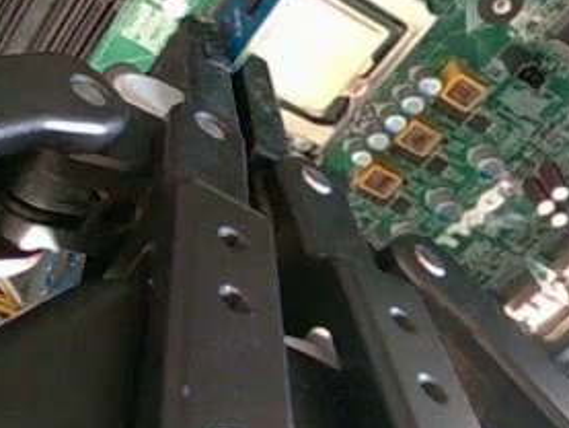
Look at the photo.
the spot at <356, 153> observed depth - 248 millimeters
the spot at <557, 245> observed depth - 289 millimeters
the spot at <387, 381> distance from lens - 89 millimeters
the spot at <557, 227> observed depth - 285 millimeters
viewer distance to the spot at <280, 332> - 87 millimeters
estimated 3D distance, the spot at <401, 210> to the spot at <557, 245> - 56 millimeters
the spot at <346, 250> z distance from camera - 117 millimeters
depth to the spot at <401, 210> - 273 millimeters
